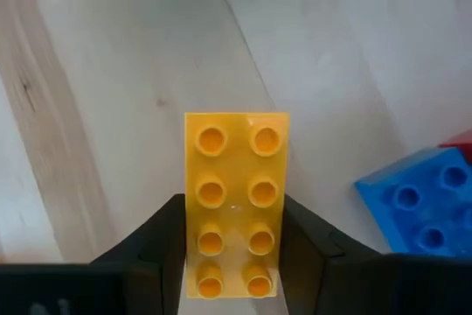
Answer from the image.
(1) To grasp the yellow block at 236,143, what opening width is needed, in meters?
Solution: 0.030 meters
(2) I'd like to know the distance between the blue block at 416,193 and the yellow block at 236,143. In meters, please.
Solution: 0.070 meters
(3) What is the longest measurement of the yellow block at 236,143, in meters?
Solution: 0.060 meters
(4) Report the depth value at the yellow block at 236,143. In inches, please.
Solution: 3.4 inches
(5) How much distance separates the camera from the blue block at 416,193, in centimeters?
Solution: 9.9 centimeters
